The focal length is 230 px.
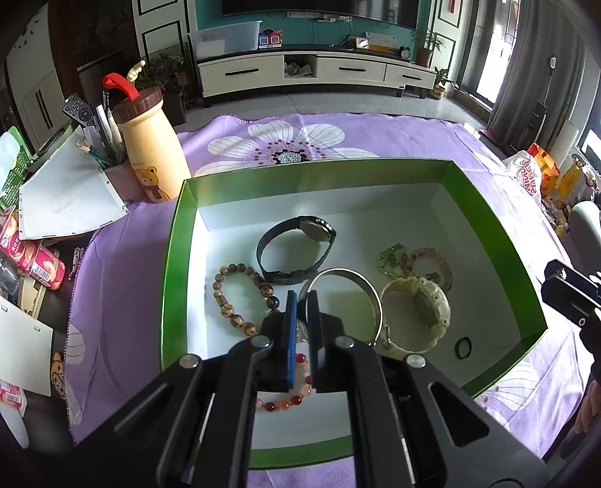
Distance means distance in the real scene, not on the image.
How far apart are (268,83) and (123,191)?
5.163 feet

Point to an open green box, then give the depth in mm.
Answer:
(177, 240), 149 mm

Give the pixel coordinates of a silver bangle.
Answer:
(370, 297)

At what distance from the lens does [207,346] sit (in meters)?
0.163

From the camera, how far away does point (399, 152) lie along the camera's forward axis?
1.099ft

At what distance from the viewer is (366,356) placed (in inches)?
2.76

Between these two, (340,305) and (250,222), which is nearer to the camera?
(340,305)

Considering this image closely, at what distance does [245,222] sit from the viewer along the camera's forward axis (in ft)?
0.758

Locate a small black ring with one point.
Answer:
[463,347]

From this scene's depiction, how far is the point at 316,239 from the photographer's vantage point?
0.223 meters

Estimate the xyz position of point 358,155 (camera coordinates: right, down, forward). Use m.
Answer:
(0.086, -0.122, 0.321)

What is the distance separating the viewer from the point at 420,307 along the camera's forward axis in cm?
17.3

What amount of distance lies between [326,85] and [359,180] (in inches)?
68.88

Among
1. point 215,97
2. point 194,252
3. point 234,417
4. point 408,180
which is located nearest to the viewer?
point 234,417

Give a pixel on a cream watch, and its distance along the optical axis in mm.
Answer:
[421, 312], 174 mm

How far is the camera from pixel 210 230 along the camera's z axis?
23.0 cm

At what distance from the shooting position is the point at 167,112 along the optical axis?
119.9 centimetres

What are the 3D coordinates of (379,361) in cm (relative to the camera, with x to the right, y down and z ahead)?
(2.8, 4.3, 6.9)

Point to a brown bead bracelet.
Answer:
(233, 297)

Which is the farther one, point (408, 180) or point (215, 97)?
point (215, 97)

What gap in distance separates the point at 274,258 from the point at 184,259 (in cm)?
8.4

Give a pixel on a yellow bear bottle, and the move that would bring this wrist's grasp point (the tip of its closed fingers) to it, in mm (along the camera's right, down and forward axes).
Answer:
[150, 150], offset (-168, -133, 76)

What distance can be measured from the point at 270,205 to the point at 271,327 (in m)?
0.146
